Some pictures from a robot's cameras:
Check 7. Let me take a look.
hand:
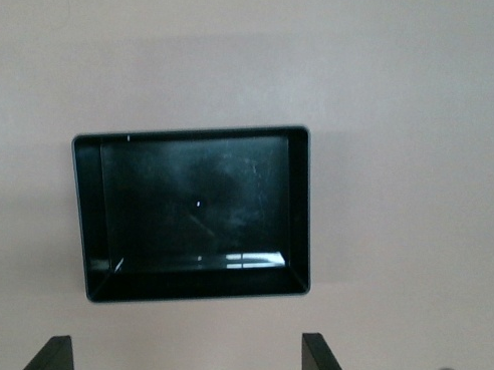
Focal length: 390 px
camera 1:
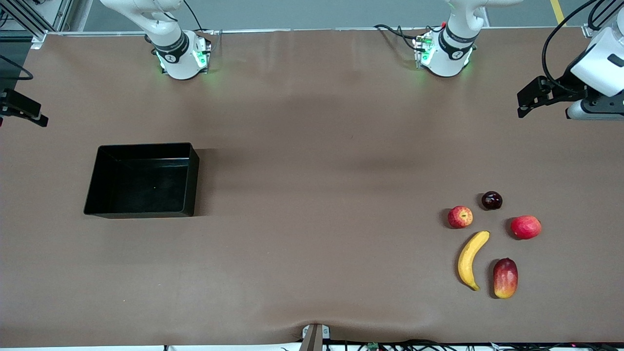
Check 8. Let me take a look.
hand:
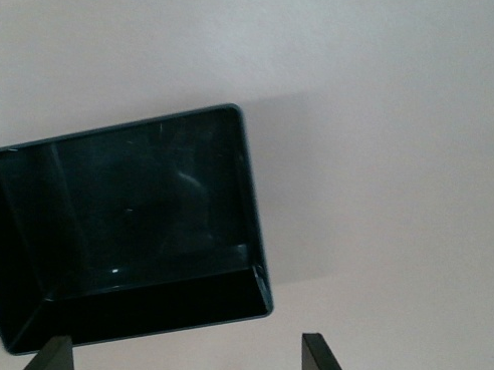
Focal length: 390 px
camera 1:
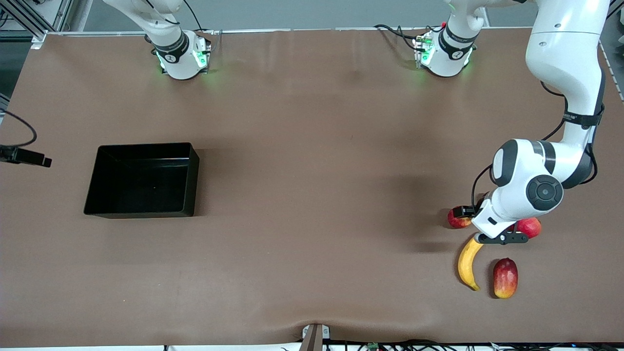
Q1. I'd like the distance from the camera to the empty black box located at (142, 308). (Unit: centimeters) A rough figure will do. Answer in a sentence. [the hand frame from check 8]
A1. I'd estimate 50 cm.

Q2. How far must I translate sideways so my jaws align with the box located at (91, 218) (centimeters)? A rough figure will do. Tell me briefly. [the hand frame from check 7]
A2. 16 cm left.

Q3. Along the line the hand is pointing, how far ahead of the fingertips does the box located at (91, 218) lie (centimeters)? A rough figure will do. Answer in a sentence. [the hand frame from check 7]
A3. That'd be 41 cm.

